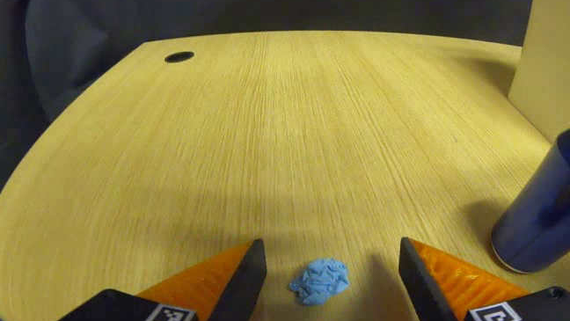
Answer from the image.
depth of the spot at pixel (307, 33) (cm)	50
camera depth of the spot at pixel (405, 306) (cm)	13
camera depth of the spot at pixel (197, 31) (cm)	50
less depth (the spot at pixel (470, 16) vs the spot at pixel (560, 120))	spot at pixel (560, 120)
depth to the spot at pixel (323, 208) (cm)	20
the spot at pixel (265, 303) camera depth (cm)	15
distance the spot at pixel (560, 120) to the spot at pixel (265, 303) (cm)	36
